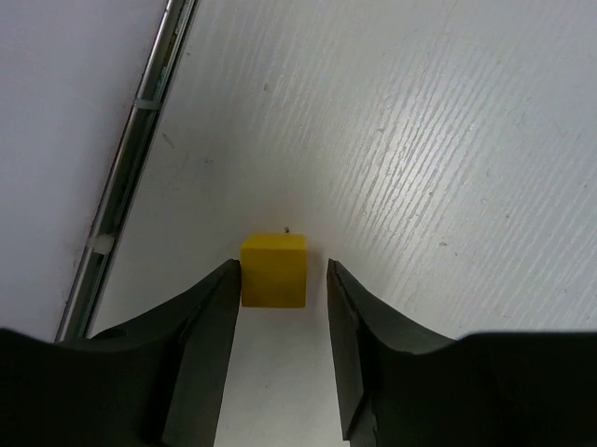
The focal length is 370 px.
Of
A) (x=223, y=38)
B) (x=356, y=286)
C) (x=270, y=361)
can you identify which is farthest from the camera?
(x=270, y=361)

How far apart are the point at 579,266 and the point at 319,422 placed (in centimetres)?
14.4

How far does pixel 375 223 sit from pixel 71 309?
5.75 inches

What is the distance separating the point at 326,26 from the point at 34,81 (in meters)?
0.120

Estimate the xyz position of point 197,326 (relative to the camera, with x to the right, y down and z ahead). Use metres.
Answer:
(-0.024, 0.023, 0.085)

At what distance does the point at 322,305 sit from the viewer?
6.66 inches

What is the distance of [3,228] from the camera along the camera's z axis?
158 mm

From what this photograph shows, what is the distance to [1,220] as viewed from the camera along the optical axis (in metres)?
0.157

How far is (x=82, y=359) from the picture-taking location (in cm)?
4.3

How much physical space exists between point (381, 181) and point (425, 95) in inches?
1.54

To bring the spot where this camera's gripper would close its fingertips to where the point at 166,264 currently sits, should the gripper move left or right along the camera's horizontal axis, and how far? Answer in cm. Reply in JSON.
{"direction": "left", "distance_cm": 5.4}

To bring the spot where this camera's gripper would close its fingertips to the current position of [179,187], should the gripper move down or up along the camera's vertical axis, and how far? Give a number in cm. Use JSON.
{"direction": "up", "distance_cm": 3.5}

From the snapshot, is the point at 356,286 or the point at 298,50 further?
the point at 298,50

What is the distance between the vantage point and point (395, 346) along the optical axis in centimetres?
6.6

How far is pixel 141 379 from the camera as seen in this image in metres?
0.055

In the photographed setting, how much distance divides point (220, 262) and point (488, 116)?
13.1 centimetres

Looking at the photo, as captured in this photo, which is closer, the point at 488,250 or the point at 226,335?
the point at 226,335

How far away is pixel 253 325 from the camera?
171 mm

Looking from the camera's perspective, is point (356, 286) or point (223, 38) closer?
point (356, 286)

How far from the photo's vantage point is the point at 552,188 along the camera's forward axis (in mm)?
158

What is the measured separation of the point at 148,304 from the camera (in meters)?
0.169

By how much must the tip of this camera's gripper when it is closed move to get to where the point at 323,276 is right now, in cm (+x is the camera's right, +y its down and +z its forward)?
(1.7, 0.5, 1.7)

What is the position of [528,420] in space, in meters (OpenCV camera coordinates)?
(0.019, 0.016, 0.029)

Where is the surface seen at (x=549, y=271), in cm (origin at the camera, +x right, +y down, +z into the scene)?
(11.5, 1.9, 16.6)

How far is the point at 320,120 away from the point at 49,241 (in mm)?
130

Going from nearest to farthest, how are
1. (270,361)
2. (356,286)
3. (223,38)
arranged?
(356,286) → (223,38) → (270,361)

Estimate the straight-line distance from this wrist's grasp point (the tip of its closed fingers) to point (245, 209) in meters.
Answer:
0.032
